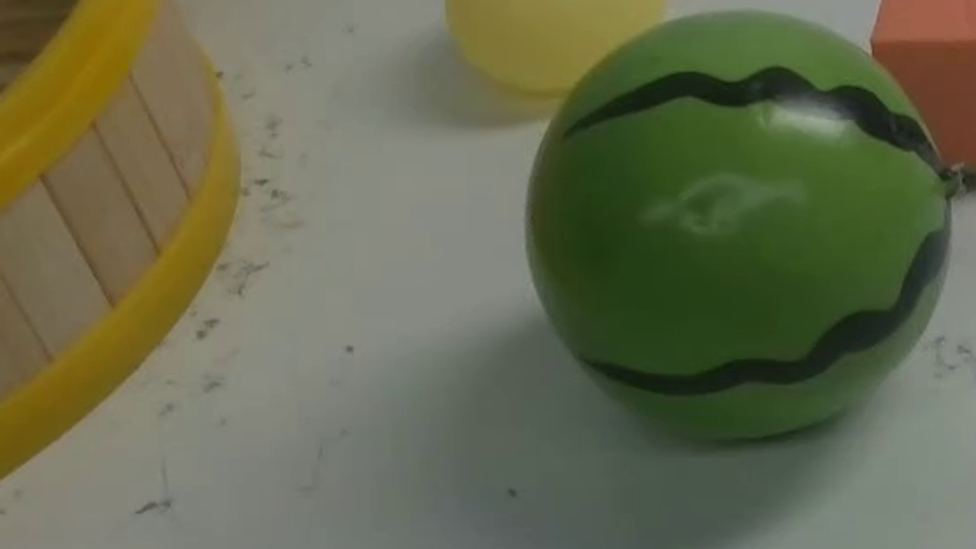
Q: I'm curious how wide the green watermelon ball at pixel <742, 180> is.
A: Around 7.3 centimetres
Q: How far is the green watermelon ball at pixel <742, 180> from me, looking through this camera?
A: Around 25.5 centimetres
